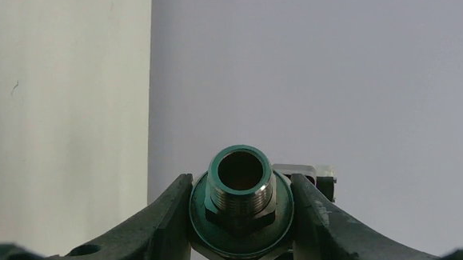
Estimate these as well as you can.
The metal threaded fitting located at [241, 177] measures 0.022 metres across.
